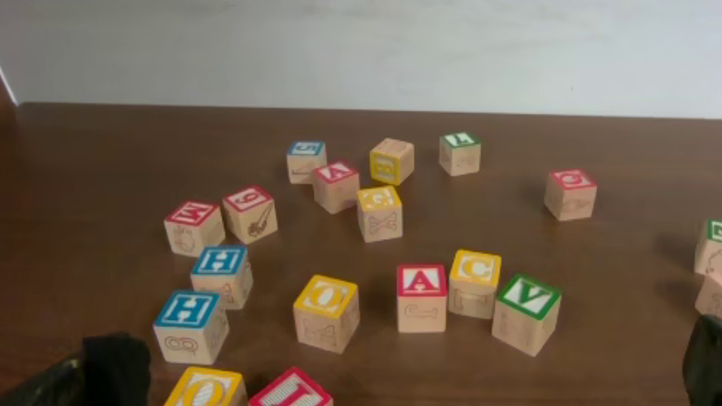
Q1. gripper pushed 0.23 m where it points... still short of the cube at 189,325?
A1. no

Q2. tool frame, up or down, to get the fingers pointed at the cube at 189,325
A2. down

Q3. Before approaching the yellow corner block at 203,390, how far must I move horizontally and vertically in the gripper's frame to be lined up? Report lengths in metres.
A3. left 0.097 m, then down 0.135 m

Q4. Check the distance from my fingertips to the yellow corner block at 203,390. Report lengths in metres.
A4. roughly 0.199 m

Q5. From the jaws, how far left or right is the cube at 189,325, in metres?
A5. left 0.118 m

